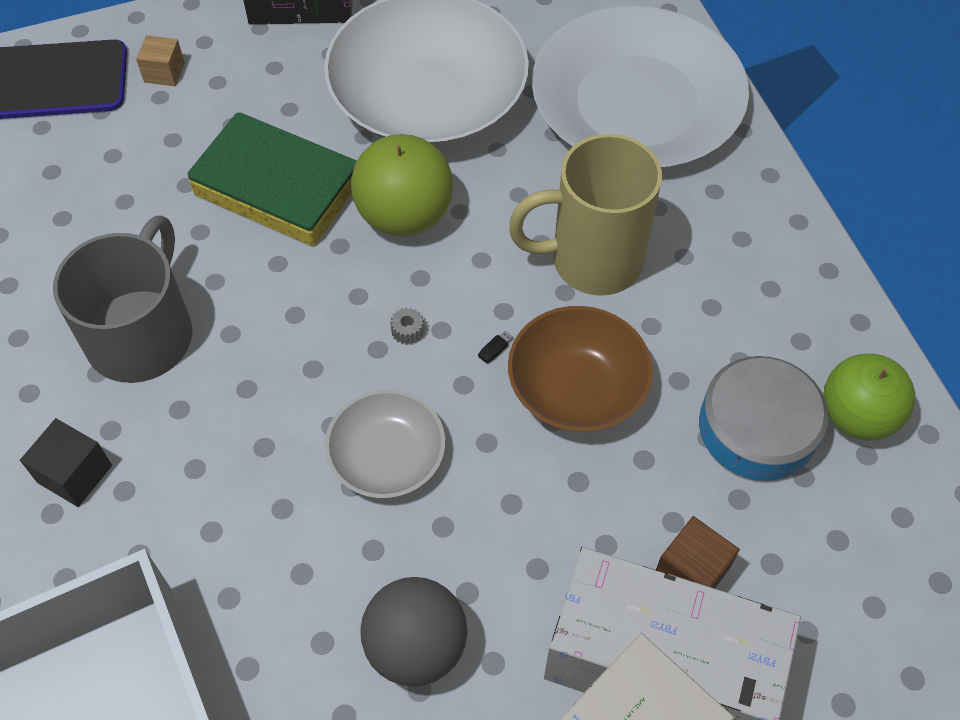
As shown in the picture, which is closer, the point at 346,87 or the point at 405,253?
the point at 405,253

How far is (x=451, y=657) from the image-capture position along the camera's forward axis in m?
0.723

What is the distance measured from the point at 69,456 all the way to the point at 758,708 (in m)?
0.471

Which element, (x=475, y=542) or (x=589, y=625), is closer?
(x=589, y=625)

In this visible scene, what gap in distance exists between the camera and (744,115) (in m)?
1.001

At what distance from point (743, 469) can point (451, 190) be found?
0.991 ft

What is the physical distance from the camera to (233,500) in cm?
82.4

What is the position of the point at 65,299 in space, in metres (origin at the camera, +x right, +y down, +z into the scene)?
(-0.292, -0.043, 0.839)

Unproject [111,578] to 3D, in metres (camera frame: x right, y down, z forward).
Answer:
(-0.225, 0.134, 0.728)

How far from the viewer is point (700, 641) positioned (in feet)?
2.312

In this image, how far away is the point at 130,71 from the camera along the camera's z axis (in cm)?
102.4

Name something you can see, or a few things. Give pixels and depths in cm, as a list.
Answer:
- bowl (426, 68): 102.2 cm
- cube (160, 60): 99.3 cm

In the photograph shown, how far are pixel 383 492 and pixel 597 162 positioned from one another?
11.36 inches

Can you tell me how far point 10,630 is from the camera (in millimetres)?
722

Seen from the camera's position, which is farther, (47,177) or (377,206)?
(47,177)

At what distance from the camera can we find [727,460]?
2.699 feet

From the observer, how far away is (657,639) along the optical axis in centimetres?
70.5

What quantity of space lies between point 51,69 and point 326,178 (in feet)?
0.915
